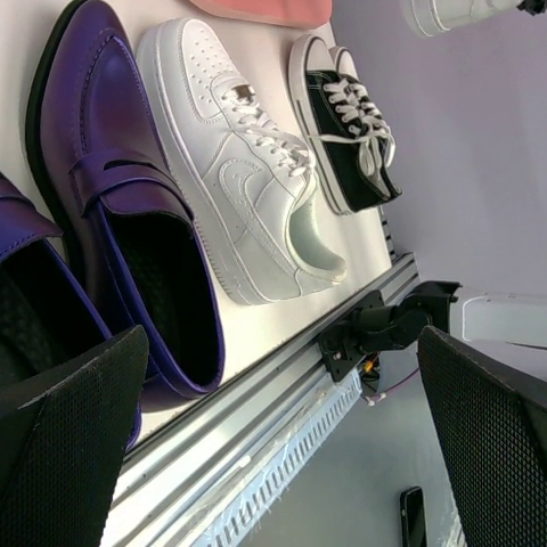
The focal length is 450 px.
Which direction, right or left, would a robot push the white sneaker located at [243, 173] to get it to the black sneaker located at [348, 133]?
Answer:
right
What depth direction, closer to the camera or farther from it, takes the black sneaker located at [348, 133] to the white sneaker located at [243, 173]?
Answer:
closer
